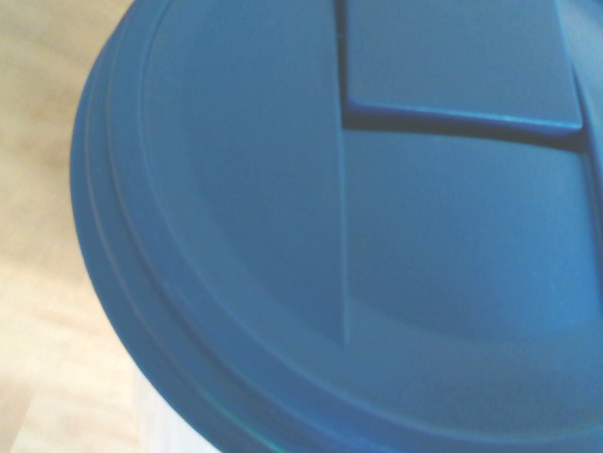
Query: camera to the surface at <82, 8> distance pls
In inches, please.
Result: It's about 14.8in away.
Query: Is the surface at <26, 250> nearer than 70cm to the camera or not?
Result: Yes.
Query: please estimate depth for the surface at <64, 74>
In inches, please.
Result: It's roughly 14.6in from the lens.
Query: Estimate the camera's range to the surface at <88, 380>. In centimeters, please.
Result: Approximately 36.6cm.
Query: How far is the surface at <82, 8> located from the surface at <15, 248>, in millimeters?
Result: Close to 141mm.
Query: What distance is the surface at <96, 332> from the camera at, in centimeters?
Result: About 37.0cm.
